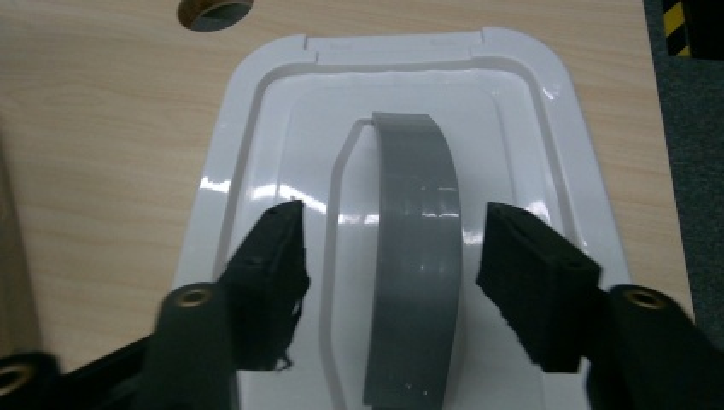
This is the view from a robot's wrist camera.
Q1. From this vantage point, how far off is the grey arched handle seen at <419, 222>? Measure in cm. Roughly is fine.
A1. 11 centimetres

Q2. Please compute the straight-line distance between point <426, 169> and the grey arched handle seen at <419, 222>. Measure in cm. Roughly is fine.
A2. 2 centimetres

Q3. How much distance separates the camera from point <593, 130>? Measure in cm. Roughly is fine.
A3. 17 centimetres

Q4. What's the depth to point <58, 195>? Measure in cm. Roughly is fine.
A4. 18 centimetres

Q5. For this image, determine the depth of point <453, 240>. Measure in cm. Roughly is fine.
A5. 11 centimetres

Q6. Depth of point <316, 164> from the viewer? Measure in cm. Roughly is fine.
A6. 17 centimetres

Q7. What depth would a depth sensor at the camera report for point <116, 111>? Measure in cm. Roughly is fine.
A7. 20 centimetres

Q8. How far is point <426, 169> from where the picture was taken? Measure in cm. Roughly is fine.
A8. 12 centimetres

